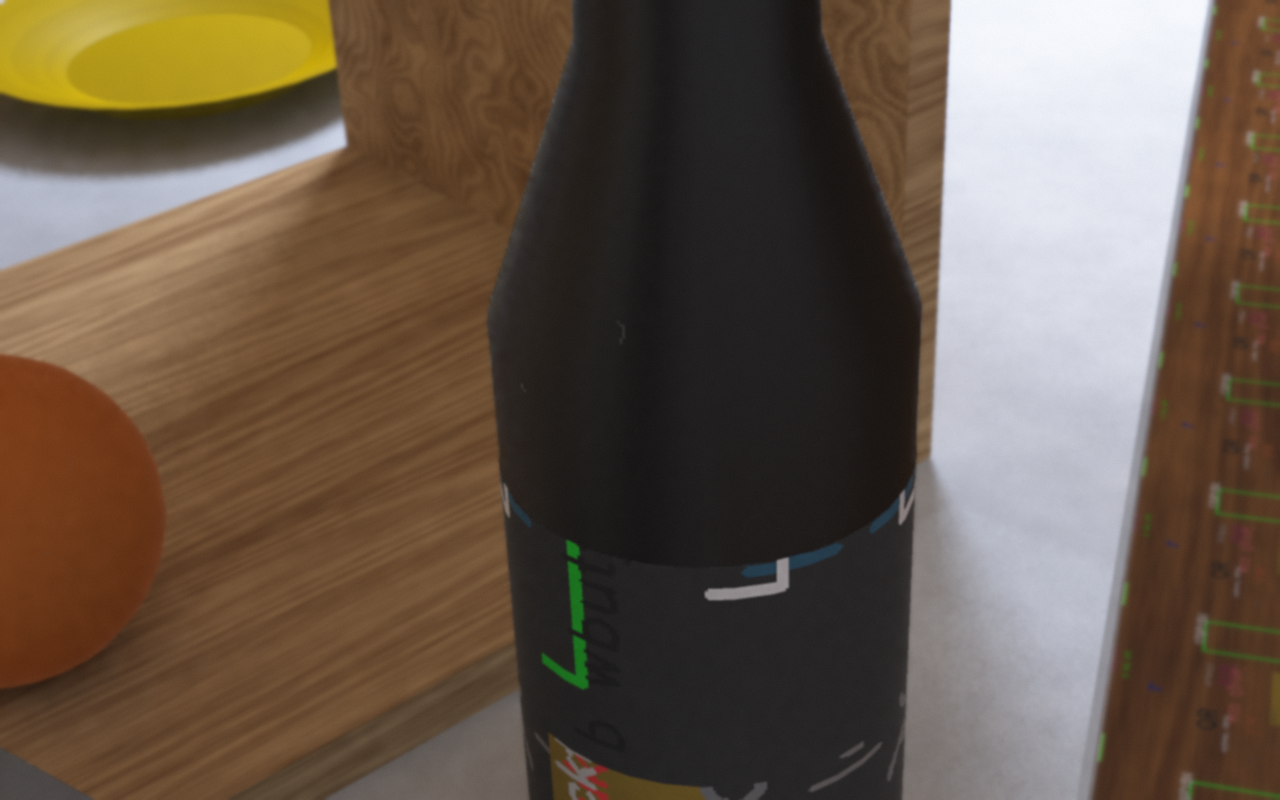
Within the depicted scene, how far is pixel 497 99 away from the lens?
0.55m

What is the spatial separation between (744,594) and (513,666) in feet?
0.53

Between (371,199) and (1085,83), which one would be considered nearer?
(371,199)

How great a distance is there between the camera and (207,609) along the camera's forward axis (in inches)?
16.81

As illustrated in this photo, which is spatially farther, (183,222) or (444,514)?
(183,222)

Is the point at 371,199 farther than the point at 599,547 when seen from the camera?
Yes

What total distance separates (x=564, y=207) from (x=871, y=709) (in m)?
0.09

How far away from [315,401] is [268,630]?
3.62 inches

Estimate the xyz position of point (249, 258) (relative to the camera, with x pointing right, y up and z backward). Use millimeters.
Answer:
(-111, 40, -566)

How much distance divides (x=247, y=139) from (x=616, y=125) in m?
0.45

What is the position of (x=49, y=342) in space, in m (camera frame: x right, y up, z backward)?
(-0.157, 0.015, -0.529)

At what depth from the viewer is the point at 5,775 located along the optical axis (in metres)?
0.28

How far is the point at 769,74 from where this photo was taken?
0.798 ft

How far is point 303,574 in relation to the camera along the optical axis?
1.431 ft

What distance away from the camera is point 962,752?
1.310 feet

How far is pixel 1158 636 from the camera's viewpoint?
4.539ft

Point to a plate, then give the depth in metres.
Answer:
(161, 53), 0.729 metres

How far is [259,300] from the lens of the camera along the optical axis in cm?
54.5
